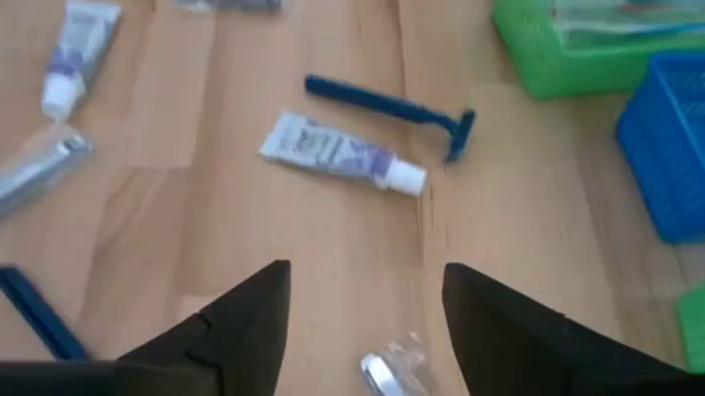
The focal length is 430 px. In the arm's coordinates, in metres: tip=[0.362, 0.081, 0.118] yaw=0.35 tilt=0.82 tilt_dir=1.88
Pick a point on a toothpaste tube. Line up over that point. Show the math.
Toothpaste tube: at (305, 143)
Where the gripper would land: (344, 348)
Error right in the image ≈ -0.024 m
Error up in the image ≈ 0.119 m
Image right, in the arm's axes = (cos(yaw), sin(yaw)) = (cos(0.35), sin(0.35)) = (0.939, 0.343)
Image up, in the arm's axes = (-sin(yaw), cos(yaw)) = (-0.343, 0.939)
Move = error right × image right + error up × image up = -0.024 × (0.939, 0.343) + 0.119 × (-0.343, 0.939) = (-0.063, 0.104) m
Target = tip + move = (0.362, 0.081) + (-0.063, 0.104) = (0.299, 0.185) m
Distance to move = √((-0.063)² + 0.104²) = 0.122 m
Lined up before moving (within 0.02 m)? 0.122 ≥ 0.02, so no
